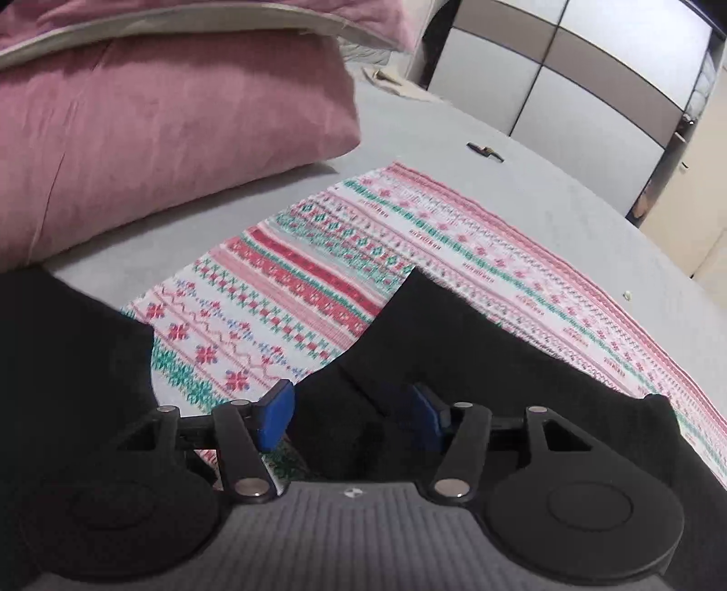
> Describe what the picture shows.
A black gripper with blue pads is in front of black fabric and a red, green and white patterned cloth on a pale bed-like surface, with pink pillows to the left and white panelled doors behind.
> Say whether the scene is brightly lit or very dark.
Brightly lit
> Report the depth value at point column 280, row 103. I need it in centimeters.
27.8
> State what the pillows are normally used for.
Resting the head on
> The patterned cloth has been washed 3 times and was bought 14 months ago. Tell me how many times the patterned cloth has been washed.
3 times
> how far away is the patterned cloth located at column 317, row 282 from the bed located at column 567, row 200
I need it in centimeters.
84.5
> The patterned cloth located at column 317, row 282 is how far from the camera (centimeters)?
27.8
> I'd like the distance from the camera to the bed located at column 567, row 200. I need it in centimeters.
77.3
